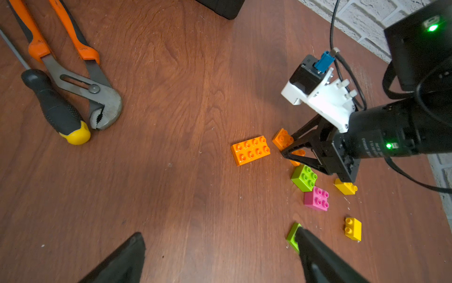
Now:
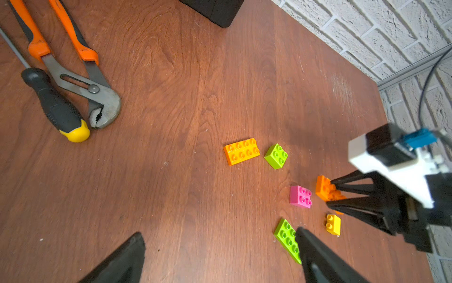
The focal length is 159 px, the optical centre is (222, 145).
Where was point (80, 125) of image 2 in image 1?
[79, 127]
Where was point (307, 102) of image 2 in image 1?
hidden
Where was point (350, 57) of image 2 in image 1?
[370, 45]
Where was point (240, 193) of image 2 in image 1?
[249, 195]
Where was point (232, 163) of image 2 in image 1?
[240, 163]
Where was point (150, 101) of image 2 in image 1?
[153, 100]
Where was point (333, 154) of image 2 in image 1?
hidden
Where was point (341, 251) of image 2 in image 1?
[362, 259]
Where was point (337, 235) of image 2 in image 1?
[358, 240]
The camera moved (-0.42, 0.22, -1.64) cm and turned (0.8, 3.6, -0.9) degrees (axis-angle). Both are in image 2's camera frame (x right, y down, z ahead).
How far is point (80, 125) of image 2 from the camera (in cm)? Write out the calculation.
Same point in image 1: (79, 127)
Lens distortion: small
Corrected for the turn = (79, 127) rotated by (-0.8, -3.6, 0.9) degrees = (60, 126)
Parallax in x = 60 - 80 = -20 px
Pixels from centre = 60 - 222 = -162 px
Depth = (focal length × move right - pixels from centre × move ahead) / parallax = (159 × (-0.42) - (-162) × (-1.64)) / (-20) = (-66.78 - 265.68) / (-20) = -332.46 / (-20) = 16.6 cm
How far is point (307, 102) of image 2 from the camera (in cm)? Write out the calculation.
Same point in image 1: hidden, so can't triangulate
Depth by eye ≈ 41.4 cm
